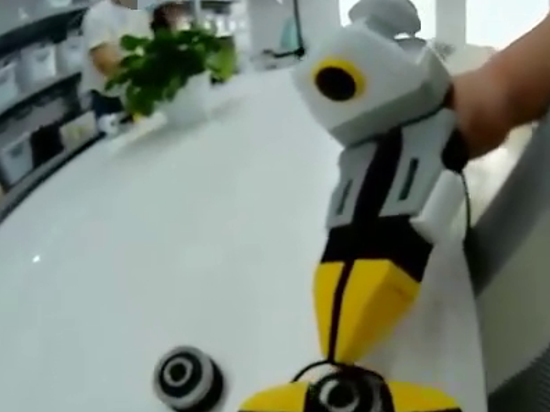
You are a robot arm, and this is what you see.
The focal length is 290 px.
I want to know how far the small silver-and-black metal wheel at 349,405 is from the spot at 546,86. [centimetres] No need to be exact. ~26 centimetres
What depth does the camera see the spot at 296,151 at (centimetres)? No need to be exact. ~43 centimetres
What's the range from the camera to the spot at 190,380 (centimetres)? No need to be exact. ~14 centimetres
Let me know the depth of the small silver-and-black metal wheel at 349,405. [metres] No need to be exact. ~0.11 metres
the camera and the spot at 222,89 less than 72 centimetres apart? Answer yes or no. no
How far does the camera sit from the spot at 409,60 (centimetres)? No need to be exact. ~12 centimetres
